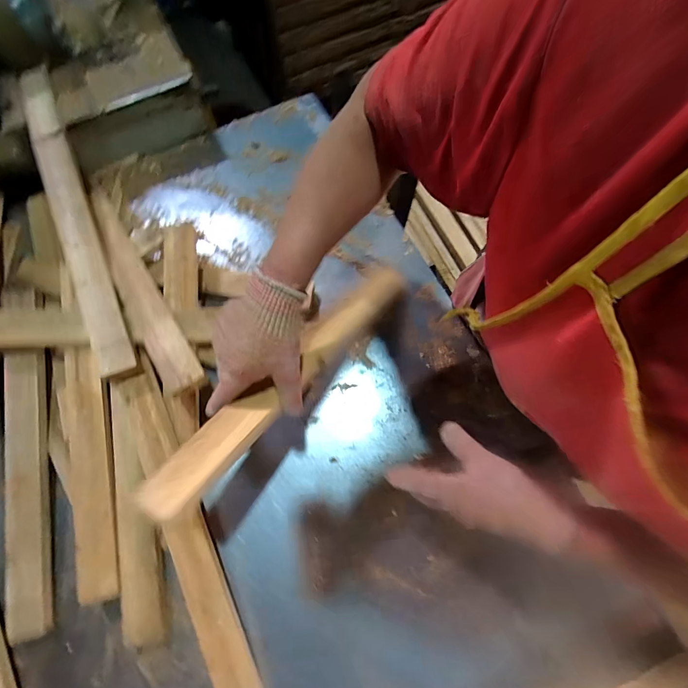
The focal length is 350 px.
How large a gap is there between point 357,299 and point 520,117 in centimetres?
34.3

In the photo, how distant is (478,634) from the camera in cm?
45.6

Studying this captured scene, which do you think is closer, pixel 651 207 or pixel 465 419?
pixel 651 207

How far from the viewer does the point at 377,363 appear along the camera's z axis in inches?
23.19

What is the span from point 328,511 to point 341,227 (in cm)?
40.4

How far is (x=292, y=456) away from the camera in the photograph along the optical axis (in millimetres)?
532

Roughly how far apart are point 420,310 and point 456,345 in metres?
0.09

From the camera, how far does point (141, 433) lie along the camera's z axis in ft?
1.52

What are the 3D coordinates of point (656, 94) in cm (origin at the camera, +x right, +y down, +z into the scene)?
(12.6, -10.1, 15.0)

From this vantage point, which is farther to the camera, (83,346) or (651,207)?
(83,346)

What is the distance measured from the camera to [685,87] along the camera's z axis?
0.474ft

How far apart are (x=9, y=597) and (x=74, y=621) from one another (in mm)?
98

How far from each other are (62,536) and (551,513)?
2.170ft

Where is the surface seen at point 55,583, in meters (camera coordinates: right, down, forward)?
(-0.421, 0.350, 0.471)

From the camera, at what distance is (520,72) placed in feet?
0.64

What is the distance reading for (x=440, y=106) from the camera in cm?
26.0

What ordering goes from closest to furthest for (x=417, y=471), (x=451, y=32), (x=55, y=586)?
(x=451, y=32) < (x=417, y=471) < (x=55, y=586)

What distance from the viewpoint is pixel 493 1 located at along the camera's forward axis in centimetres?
20.4

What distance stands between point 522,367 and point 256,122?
0.80m

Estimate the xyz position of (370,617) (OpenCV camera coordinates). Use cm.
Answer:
(3.5, 37.5, 46.2)

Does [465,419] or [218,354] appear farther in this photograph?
[465,419]

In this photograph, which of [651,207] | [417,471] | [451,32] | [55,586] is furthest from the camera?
[55,586]

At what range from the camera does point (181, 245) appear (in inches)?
23.27
